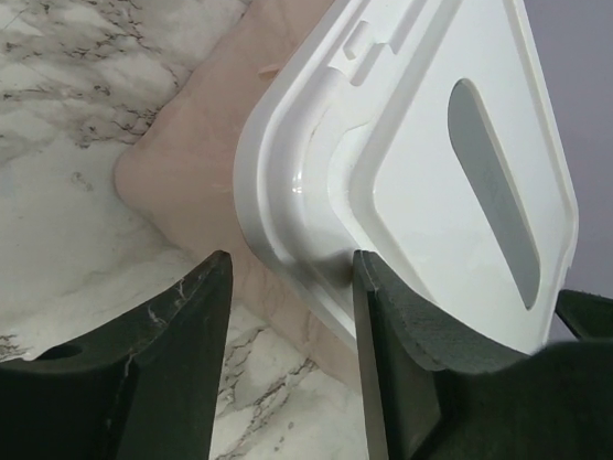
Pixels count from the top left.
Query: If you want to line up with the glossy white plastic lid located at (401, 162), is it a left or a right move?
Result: right
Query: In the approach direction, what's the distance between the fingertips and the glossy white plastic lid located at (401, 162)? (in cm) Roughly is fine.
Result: 4
